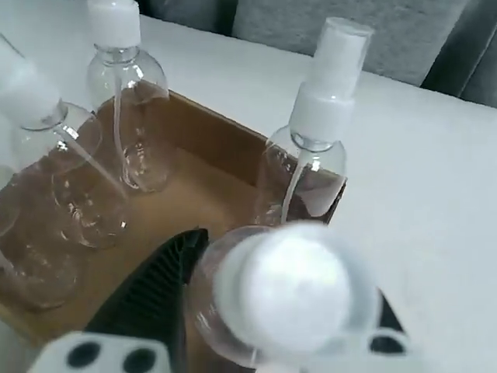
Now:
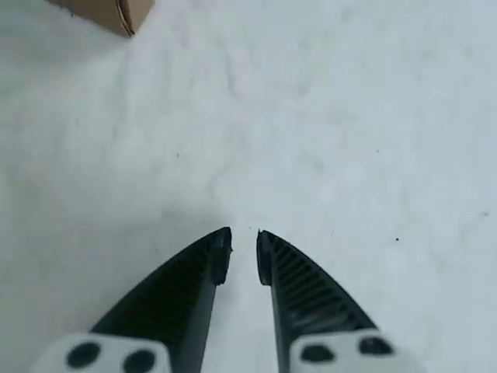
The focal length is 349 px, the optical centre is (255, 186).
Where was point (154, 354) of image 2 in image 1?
on the gripper
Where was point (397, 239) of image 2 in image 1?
out of view
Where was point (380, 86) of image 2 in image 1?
out of view
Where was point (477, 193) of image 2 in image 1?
out of view
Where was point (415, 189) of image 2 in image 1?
out of view
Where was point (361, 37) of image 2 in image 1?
out of view
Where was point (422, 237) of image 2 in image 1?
out of view
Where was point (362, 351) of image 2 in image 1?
on the gripper
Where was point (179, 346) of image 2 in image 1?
on the gripper
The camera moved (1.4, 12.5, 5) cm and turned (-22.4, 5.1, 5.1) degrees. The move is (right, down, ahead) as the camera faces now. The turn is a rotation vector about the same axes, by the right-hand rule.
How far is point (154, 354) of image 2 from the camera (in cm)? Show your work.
In image 1: it moves with the camera, so can't triangulate
Depth: about 7.4 cm
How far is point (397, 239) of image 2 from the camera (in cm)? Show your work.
In image 1: out of view, so can't triangulate
Depth: about 18.4 cm
